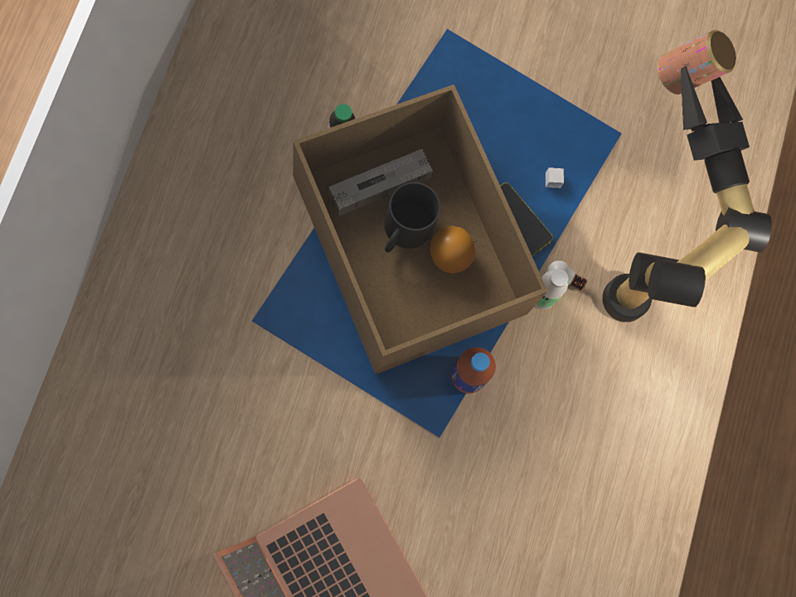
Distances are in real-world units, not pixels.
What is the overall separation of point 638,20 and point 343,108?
0.652m

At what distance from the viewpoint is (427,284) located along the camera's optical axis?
2.033 m

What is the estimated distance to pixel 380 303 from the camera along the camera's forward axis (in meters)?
2.016

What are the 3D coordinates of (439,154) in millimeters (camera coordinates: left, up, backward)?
(-77, 269, -2096)

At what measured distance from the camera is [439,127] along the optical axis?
210.9 cm

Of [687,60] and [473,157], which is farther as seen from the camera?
[473,157]

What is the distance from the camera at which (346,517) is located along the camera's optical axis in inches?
75.30

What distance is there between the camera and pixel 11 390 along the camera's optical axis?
176.9 centimetres

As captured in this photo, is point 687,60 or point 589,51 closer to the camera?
point 687,60

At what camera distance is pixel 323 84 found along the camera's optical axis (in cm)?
211.5

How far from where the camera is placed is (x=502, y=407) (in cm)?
199.6

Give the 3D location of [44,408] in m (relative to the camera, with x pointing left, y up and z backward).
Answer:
(0.607, -0.189, -1.922)

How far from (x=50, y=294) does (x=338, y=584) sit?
67.7 centimetres

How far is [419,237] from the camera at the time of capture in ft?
6.521

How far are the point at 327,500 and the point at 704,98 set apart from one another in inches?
41.79

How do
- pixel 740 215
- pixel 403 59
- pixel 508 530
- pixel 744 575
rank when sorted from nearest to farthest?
pixel 740 215
pixel 508 530
pixel 403 59
pixel 744 575

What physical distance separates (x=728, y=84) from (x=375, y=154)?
71.5 centimetres
